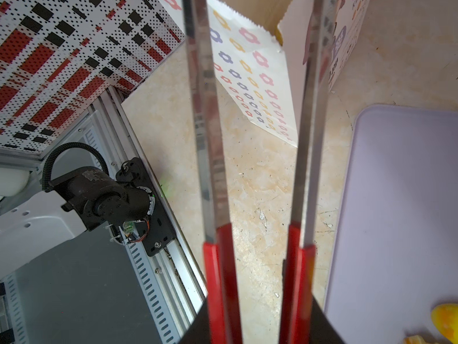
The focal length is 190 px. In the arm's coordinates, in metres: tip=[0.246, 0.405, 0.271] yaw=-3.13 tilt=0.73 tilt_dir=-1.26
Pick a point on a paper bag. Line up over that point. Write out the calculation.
Paper bag: pixel (259, 29)
Spot straight below the gripper: (294, 232)
Error right in the picture ≈ 0.006 m (as if seen from straight overhead; perspective puts the point's pixel left of the landing spot)
Error up in the picture ≈ 0.124 m
Picture right, in the arm's axes = (cos(yaw), sin(yaw)) = (cos(-3.13), sin(-3.13)) = (-1.000, -0.012)
Picture up, in the arm's axes = (-sin(yaw), cos(yaw)) = (0.012, -1.000)
Move = error right * picture right + error up * picture up = 0.006 * (-1.000, -0.012) + 0.124 * (0.012, -1.000) = (-0.005, -0.124) m
Goal = tip + move = (0.246, 0.405) + (-0.005, -0.124) = (0.241, 0.281) m
Length of the move = sqrt((-0.005)^2 + (-0.124)^2) = 0.124 m
Lined up already (within 0.02 m)? 0.124 >= 0.02, so no
